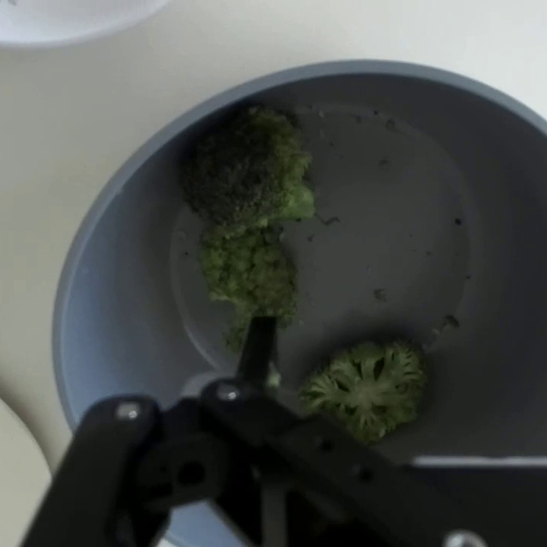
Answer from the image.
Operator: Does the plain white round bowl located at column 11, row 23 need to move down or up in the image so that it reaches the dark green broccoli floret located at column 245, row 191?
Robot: Down
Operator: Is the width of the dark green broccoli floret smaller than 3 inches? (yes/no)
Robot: Yes
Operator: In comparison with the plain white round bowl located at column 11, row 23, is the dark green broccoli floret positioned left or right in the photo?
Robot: Right
